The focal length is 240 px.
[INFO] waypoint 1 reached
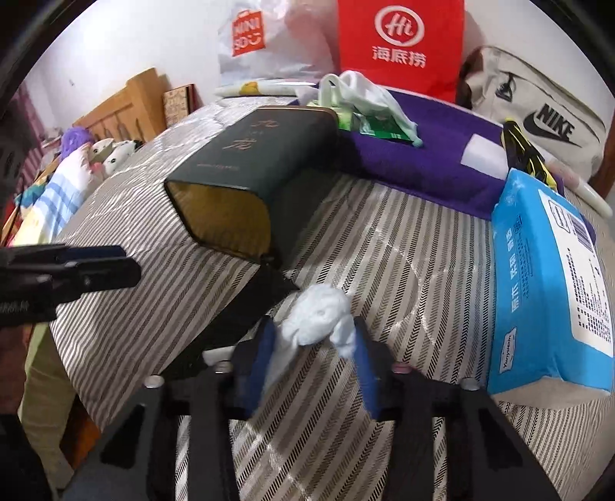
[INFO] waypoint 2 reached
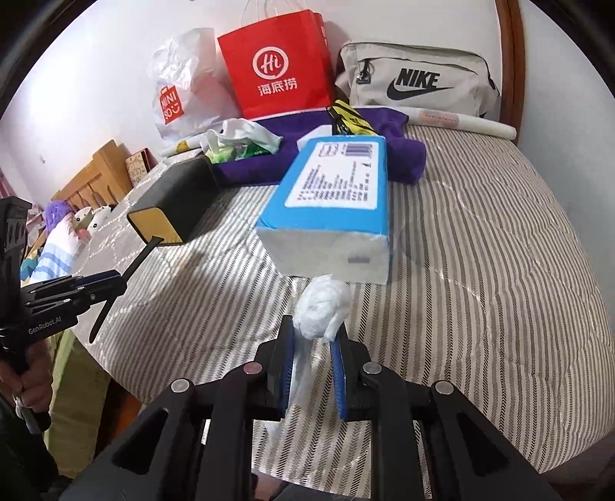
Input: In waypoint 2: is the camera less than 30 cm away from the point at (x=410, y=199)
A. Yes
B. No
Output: A
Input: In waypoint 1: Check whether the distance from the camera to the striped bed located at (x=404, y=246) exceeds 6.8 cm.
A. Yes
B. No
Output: A
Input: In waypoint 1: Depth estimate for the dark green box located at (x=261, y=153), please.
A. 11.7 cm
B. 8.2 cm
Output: A
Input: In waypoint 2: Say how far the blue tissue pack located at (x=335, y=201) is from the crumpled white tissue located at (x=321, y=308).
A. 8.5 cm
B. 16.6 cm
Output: A
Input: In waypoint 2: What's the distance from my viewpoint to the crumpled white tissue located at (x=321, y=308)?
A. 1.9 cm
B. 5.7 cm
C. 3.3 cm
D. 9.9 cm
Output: D
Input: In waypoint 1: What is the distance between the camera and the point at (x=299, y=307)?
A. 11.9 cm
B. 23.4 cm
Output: A
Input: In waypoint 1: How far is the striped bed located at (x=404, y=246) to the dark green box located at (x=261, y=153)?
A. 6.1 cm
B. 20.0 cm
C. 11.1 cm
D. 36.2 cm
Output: C
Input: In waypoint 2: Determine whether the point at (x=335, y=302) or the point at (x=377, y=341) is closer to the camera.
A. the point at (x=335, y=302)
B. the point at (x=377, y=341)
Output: A
